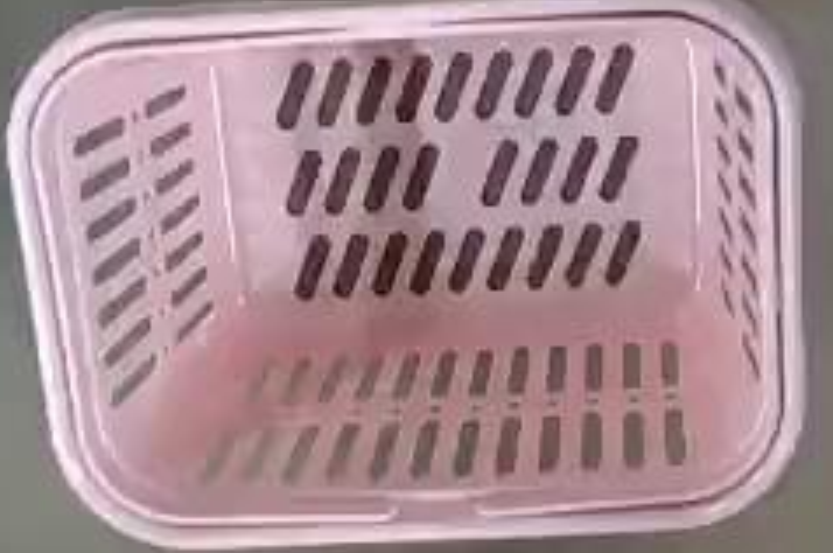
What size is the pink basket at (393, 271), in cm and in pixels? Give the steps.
Physical size ≈ 27.2 cm
Edges: (28, 285), (794, 250)
Size in pixels = √((794 − 28)² + (285 − 250)²) = 767 px
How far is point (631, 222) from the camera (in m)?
0.625
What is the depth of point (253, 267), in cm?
63.3
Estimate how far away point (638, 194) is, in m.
0.621
